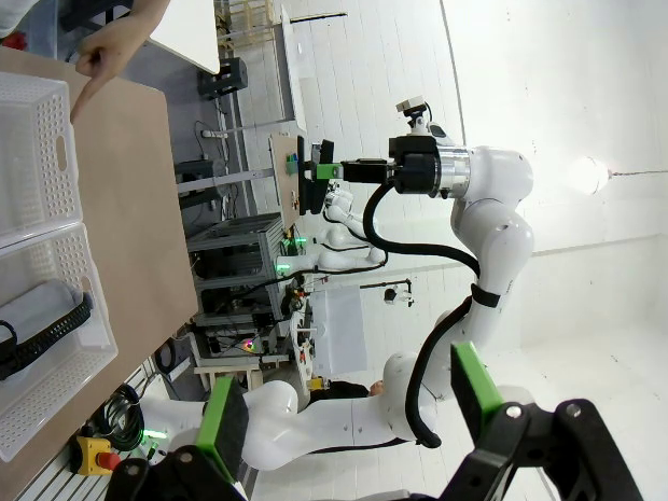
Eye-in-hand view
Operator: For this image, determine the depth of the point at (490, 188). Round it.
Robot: 2ft
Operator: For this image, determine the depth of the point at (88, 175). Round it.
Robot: 2ft
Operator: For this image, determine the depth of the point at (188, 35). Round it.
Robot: 3ft
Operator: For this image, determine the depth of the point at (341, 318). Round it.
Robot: 9ft
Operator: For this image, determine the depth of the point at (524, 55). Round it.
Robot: 11ft
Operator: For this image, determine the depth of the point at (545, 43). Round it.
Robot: 10ft
